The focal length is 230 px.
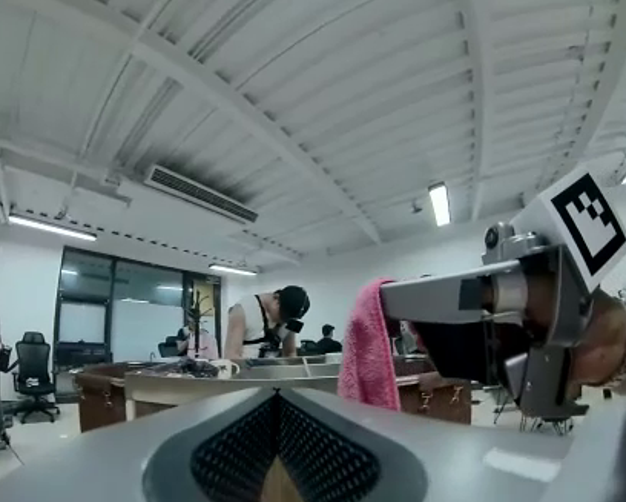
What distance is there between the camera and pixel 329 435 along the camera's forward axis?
6.7 centimetres

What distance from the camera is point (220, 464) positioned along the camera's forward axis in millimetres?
54

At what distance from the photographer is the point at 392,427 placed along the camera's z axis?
2.55 inches

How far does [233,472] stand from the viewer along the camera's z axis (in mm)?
59

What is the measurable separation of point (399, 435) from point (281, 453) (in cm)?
6.4

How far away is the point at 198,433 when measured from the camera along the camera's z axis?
0.054 m

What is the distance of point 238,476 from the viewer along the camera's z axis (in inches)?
2.39

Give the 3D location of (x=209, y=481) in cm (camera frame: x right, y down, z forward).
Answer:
(-2.9, 7.1, 4.7)

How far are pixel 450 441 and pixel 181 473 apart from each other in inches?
3.02

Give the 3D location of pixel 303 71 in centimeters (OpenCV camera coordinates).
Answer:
(-3.6, -146.5, 166.3)

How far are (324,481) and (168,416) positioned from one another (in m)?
0.064

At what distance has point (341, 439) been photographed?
0.063 meters

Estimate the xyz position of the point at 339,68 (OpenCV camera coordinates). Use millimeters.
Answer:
(264, -1504, 1686)

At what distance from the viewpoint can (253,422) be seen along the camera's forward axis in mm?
76

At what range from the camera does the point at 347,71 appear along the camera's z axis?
5.651ft

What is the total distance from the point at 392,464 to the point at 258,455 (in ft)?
0.204
